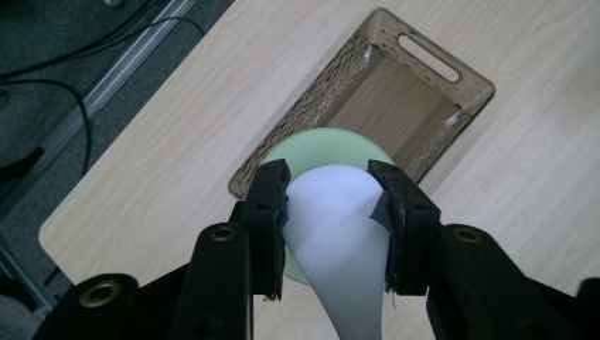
[request] For this photo, is the surface at (x=415, y=162) or the surface at (x=6, y=116) closer to the camera?
[reply] The surface at (x=415, y=162)
[request] I'm wondering how far the surface at (x=415, y=162) is from the surface at (x=9, y=191). A rough figure will do. Say it as you would aloud.
[reply] One thousand four hundred sixty-six millimetres
[request] In this picture, how far from the camera is the surface at (x=9, y=191)? A rough figure will do. Say it as you would aloud.
[reply] One thousand one hundred fifty-three millimetres
[request] In this photo, does the surface at (x=585, y=84) lie less than 200 millimetres from the point the shot was taken from?
[reply] Nope
[request] Measure the straight-line distance from the surface at (x=273, y=204) to the surface at (x=585, y=84). A rough figure will do. Say it as you would aloud.
[reply] Four hundred sixty-seven millimetres
[request] checking depth order, the surface at (x=327, y=293) or the surface at (x=58, y=217) nearer the camera?
[reply] The surface at (x=327, y=293)
